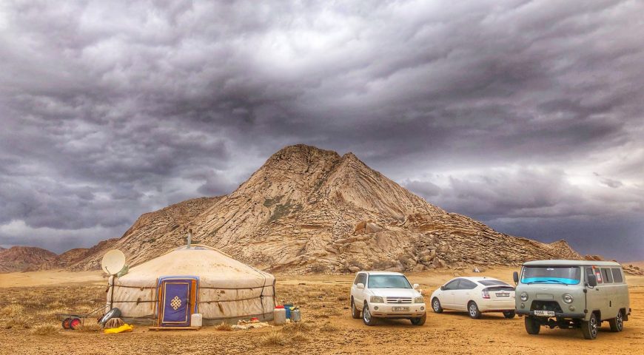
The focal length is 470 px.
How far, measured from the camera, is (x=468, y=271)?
53125mm

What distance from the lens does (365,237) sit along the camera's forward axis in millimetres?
61656

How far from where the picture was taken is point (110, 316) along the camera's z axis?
59.1ft

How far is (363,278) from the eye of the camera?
1877cm

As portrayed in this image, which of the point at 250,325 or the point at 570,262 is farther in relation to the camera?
the point at 250,325

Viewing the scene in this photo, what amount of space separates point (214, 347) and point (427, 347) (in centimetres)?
607

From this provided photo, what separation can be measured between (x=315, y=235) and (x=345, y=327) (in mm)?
49196

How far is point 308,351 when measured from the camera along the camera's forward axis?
12.8 metres

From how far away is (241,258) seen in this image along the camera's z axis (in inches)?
2586

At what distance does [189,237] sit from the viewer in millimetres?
22344

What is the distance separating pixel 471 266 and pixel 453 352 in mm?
45978

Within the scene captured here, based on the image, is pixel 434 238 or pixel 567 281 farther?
pixel 434 238

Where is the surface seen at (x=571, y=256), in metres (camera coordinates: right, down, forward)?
(34.86, 11.03, 66.06)

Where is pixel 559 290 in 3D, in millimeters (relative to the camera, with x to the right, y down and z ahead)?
(6668, 3163, 13227)

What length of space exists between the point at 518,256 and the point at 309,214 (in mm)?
31298

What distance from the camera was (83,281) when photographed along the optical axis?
2618 inches

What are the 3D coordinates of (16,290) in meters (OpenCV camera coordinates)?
(-29.27, 10.82, 45.25)

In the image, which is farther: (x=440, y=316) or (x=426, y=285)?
(x=426, y=285)

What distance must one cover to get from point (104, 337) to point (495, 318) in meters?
15.0

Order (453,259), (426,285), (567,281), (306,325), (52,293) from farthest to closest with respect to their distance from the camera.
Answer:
1. (453,259)
2. (426,285)
3. (52,293)
4. (306,325)
5. (567,281)

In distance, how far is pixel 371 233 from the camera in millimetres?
62719

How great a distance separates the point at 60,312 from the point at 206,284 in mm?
10889

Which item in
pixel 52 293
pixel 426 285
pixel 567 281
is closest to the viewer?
pixel 567 281
